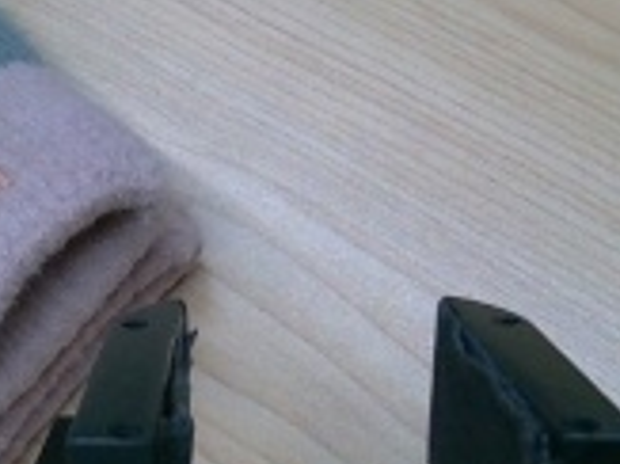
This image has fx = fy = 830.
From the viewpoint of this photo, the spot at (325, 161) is 20 centimeters away.
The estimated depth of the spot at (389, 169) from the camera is 20 centimeters.
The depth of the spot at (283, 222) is 19 centimeters.
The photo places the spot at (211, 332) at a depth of 18 centimeters.
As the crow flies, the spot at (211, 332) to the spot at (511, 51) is 10 centimeters.
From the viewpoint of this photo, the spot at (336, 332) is 18 centimeters away.
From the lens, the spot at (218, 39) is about 22 centimeters away.
